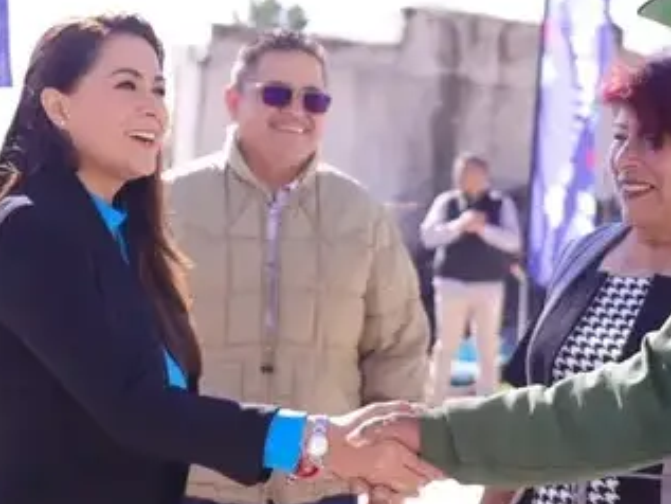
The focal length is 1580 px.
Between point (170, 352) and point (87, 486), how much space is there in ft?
1.36

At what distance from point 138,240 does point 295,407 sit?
98cm

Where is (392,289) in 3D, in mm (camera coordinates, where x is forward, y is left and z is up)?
(4091, -148, -96)

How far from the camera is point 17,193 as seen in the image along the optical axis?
2.82 meters

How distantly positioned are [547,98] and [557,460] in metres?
5.73

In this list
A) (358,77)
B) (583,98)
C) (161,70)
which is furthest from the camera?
(358,77)

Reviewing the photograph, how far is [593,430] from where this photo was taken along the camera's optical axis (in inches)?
105

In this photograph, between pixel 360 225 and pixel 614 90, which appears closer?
pixel 614 90

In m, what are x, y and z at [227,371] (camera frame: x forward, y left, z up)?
(3.93, 0.27, -0.30)

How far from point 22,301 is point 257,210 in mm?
1345

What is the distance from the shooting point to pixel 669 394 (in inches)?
103

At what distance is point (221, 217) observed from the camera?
3.92m

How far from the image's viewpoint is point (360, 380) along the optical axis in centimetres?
409

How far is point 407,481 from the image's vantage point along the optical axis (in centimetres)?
299

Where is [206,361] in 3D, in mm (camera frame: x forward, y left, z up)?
(3955, 323, -273)

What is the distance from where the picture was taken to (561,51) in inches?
325

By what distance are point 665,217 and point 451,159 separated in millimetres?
13614

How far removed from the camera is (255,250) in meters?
3.91

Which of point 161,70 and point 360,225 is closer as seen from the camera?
point 161,70

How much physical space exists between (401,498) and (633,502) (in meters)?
0.69

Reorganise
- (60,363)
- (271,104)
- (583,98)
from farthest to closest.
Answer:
(583,98) > (271,104) > (60,363)

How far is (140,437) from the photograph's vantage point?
8.67 feet
